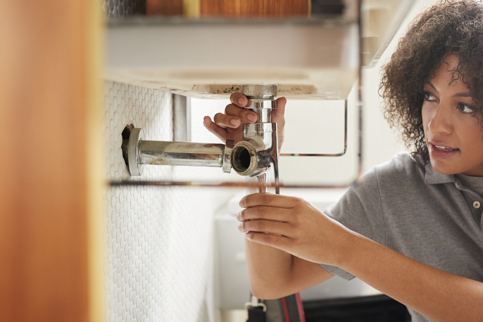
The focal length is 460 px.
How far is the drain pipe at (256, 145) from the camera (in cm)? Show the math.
Edge pixels: (256, 84), (259, 191)
Actual size: about 13.1 cm
Size in pixels = sqrt((259 - 256)^2 + (191 - 84)^2) = 107 px
Depth = focal length * actual size / size in pixels = 460 * 13.1 / 107 = 56.3 cm
